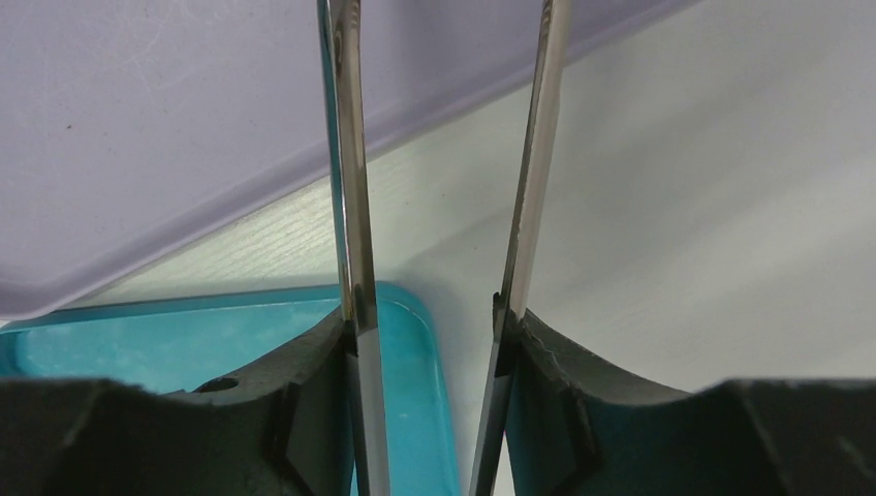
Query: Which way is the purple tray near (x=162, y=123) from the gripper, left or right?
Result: left
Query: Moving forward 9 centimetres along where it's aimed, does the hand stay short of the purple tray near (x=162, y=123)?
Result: no
